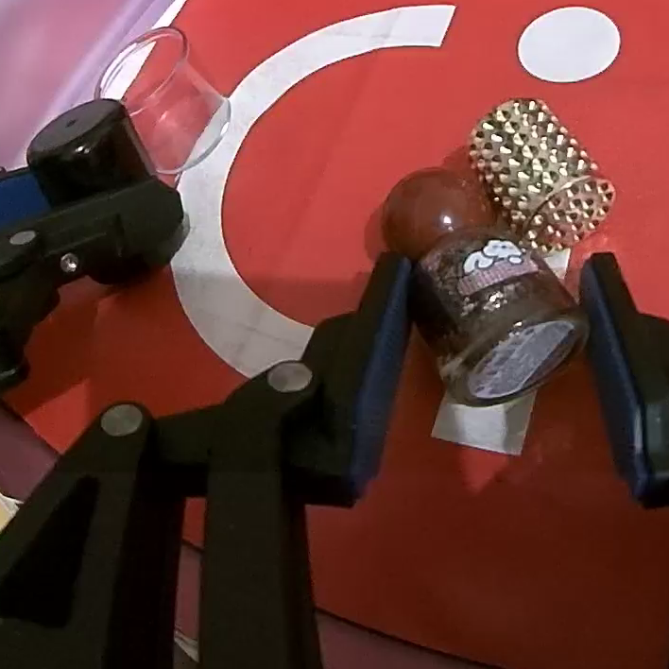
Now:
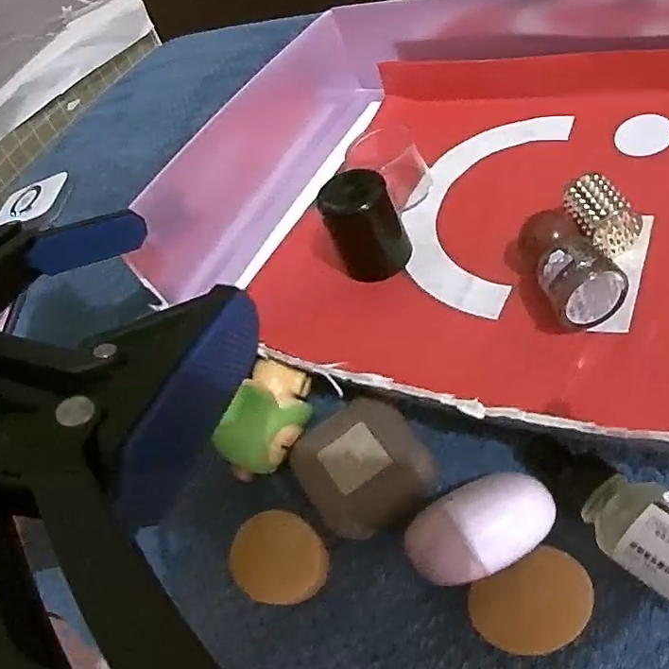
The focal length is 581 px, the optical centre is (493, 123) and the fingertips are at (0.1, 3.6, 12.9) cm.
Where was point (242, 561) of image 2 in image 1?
out of view
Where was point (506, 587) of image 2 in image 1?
out of view
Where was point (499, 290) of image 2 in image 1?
[298, 331]
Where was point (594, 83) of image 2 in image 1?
out of view
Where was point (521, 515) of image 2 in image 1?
out of view
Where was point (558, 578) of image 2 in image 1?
out of view
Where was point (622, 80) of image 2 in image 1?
out of view
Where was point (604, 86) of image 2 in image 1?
out of view
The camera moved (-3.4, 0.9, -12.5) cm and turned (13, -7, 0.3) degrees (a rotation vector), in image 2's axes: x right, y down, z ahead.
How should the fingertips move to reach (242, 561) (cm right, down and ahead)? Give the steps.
Match in image 1: out of view, so can't triangulate
Depth by eye ≈ 14.8 cm
Right of the camera ≈ -8.9 cm
Down from the camera ≈ 15.6 cm
Offset = (right, down, depth) − fingertips = (-8.9, 15.6, 14.8) − (0.1, 3.6, 12.9) = (-9.0, 12.0, 1.9) cm
If I closed now, would that point be between the fingertips? no
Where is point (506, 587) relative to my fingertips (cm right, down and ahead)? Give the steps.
Match in image 1: out of view, so can't triangulate
Depth by eye ≈ 13.2 cm
Right of the camera ≈ 0.4 cm
Down from the camera ≈ 13.8 cm
Offset = (right, down, depth) − fingertips = (0.4, 13.8, 13.2) − (0.1, 3.6, 12.9) = (0.3, 10.2, 0.3) cm
If I closed now, would that point be between the fingertips? no
